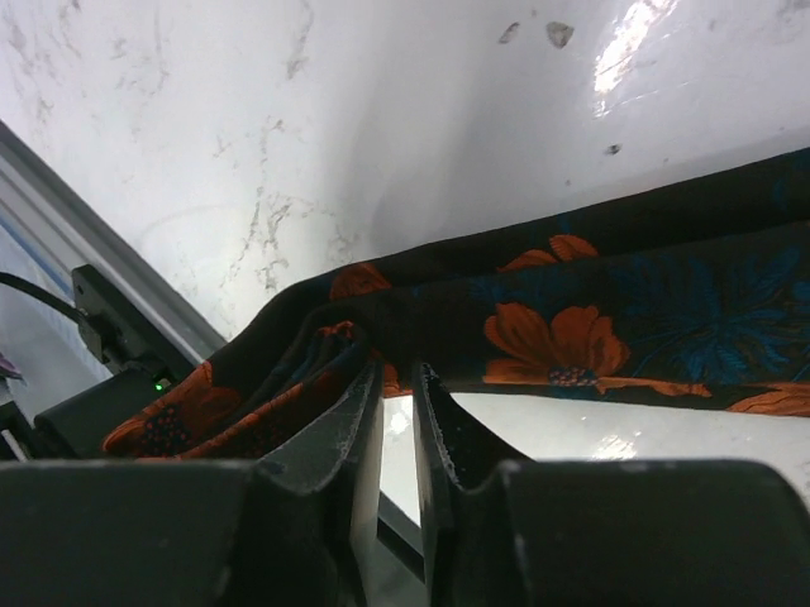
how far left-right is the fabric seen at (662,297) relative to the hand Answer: right by 0.057 metres
